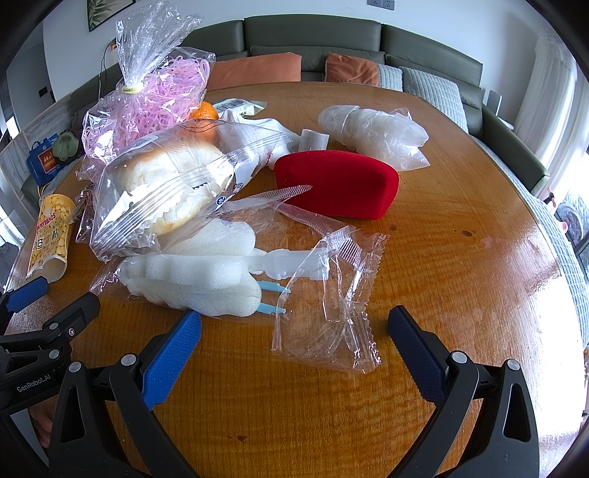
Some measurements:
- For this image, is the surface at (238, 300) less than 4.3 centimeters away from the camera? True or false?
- False.
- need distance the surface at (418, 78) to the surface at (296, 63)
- Approx. 623 millimeters.
